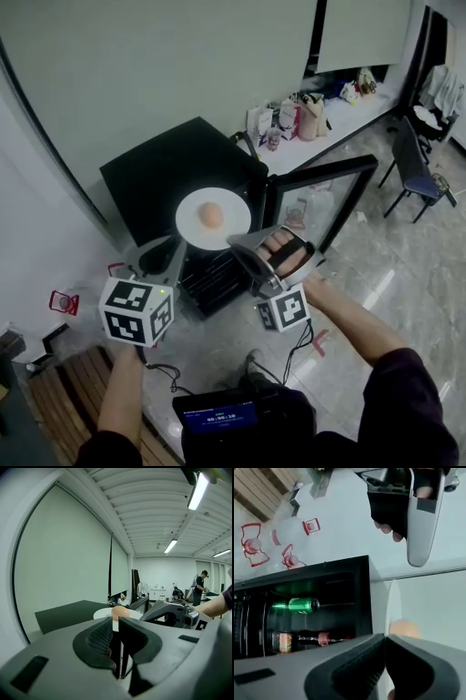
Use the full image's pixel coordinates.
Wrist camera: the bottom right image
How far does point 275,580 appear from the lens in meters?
0.38

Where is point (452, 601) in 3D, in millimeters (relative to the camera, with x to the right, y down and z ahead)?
(679, 142, 672)

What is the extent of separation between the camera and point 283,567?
790mm

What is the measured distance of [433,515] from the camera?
0.09 metres

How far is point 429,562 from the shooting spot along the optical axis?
64.2 centimetres

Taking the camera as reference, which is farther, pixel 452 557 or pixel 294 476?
pixel 294 476

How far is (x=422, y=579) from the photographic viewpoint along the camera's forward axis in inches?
30.85

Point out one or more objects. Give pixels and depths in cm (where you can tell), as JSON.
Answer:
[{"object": "egg", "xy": [405, 628]}, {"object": "plate", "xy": [391, 601]}, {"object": "green can", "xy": [296, 605], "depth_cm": 49.9}]

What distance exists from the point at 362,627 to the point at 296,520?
102.7cm

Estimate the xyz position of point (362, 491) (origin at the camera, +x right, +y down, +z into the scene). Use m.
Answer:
(0.074, -0.909, 1.067)

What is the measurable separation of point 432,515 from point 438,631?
0.87 meters

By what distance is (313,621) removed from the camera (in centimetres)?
62.1

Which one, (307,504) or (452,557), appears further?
(307,504)

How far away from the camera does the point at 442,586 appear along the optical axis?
714mm

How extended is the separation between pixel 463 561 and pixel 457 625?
17.48 inches

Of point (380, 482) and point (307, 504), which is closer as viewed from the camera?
point (380, 482)

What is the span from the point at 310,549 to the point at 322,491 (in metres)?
0.82

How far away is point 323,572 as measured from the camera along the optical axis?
311 millimetres
